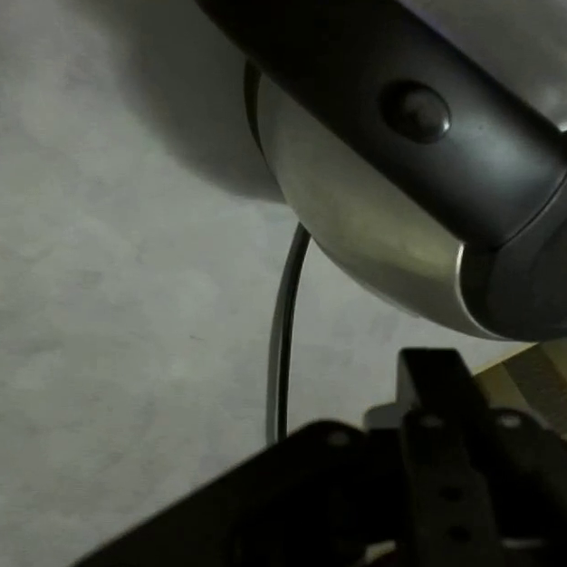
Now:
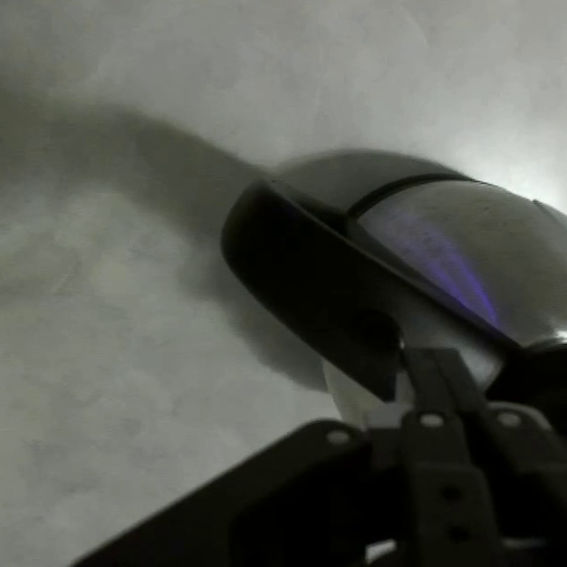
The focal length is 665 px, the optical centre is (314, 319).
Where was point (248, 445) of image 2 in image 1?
[220, 284]
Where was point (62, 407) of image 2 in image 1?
[8, 266]
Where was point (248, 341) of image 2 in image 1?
[212, 175]
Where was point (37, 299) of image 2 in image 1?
out of view
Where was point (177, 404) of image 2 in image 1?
[139, 250]
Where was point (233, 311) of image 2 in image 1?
[192, 141]
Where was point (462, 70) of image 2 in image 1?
out of view
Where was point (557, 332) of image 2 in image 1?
moved
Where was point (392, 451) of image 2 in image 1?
on the gripper
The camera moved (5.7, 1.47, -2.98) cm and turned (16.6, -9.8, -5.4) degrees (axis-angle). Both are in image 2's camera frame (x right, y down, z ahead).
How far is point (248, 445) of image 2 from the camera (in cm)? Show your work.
In image 1: (220, 284)
Lens distortion: small
Without the rotation = (220, 284) rotated by (-16.6, 9.8, 5.4) degrees = (329, 476)
Disparity in x = 329 − 248 = 81 px
Pixels from centre = 329 − 314 = 15 px
Depth = (focal length × move right − pixels from centre × move ahead) / disparity = (665 × 5.7 − 15 × (-2.98)) / 81 = (3790.5 − (-44.7)) / 81 = 3835.2 / 81 = 47.3 cm
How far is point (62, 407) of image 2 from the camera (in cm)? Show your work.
In image 1: (8, 266)
Lens distortion: small
Without the rotation = (8, 266) rotated by (-16.6, 9.8, 5.4) degrees = (131, 436)
Disparity in x = 131 − 62 = 69 px
Pixels from centre = 131 − 314 = -183 px
Depth = (focal length × move right − pixels from centre × move ahead) / disparity = (665 × 5.7 − (-183) × (-2.98)) / 69 = (3790.5 − 545.34) / 69 = 3245.16 / 69 = 47.0 cm
